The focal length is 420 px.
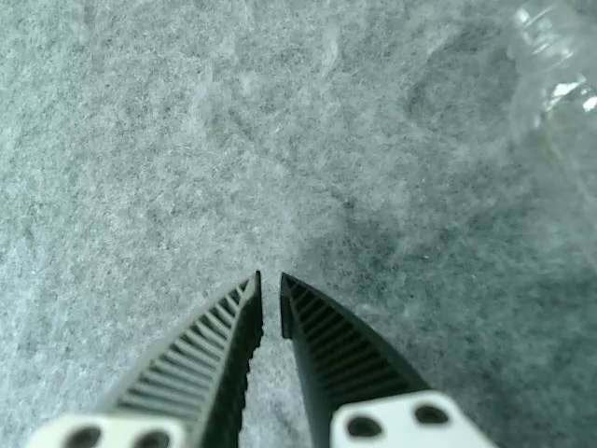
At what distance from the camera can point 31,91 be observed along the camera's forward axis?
0.606ft

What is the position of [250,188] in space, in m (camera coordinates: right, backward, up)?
(-0.017, -0.147, 0.014)

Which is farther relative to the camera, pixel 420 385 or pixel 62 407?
pixel 62 407

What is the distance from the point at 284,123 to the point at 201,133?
33 millimetres

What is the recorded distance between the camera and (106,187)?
16.6 centimetres

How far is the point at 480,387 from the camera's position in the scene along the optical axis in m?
0.12

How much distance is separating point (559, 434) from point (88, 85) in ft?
0.67

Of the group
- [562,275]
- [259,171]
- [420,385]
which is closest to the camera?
[420,385]

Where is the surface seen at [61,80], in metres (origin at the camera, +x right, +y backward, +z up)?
(-0.101, -0.180, 0.062)

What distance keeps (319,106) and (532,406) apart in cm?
10.9

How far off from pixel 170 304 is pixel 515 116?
5.04 inches

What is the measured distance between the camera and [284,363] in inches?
5.30

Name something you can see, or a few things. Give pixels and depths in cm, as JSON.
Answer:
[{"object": "bottle", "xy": [552, 55], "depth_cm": 12.5}]

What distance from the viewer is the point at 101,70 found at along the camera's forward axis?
0.17 metres

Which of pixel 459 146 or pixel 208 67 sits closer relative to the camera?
pixel 459 146

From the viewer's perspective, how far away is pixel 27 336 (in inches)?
6.57

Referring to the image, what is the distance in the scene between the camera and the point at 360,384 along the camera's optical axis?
82mm

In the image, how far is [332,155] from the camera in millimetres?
140
